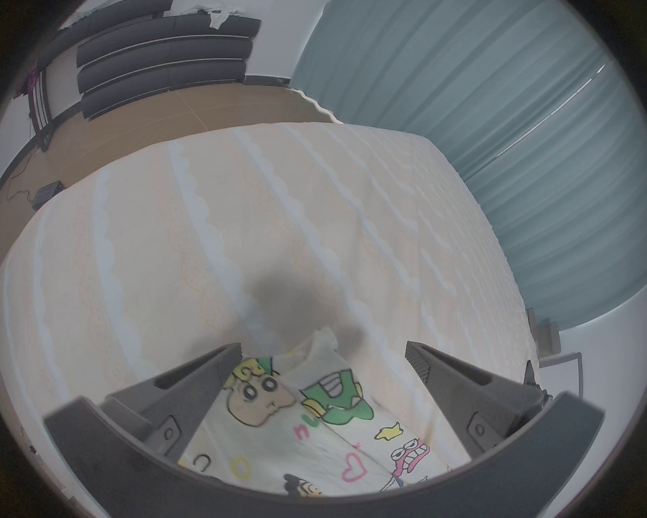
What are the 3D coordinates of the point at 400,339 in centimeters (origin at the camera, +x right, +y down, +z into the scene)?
(7.5, 7.8, 15.2)

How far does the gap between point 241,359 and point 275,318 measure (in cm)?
3.4

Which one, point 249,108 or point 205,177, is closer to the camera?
point 205,177

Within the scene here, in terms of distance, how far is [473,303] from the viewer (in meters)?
0.26

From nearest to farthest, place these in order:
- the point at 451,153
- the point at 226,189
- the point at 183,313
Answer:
1. the point at 183,313
2. the point at 226,189
3. the point at 451,153

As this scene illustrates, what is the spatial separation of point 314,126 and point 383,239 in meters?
0.22

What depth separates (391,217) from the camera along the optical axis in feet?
0.73

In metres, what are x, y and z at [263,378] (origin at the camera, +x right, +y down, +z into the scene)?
(-0.034, 0.068, 0.085)

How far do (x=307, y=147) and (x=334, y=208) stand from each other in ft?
0.34

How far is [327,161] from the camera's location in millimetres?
212

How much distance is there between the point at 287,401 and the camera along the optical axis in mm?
82

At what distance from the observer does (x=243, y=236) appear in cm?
12.5

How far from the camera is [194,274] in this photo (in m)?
0.10

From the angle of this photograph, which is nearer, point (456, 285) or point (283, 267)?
point (283, 267)

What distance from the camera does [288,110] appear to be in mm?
1051

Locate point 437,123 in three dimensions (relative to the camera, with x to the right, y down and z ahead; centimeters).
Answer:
(73.1, -86.6, 81.0)

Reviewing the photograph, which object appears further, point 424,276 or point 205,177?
point 424,276

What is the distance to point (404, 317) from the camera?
0.16m

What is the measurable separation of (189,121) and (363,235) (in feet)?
3.78

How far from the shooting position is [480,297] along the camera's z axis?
0.29 metres

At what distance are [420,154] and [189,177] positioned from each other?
0.62 metres

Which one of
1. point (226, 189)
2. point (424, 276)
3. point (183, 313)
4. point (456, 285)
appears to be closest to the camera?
point (183, 313)

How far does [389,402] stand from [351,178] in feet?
0.83
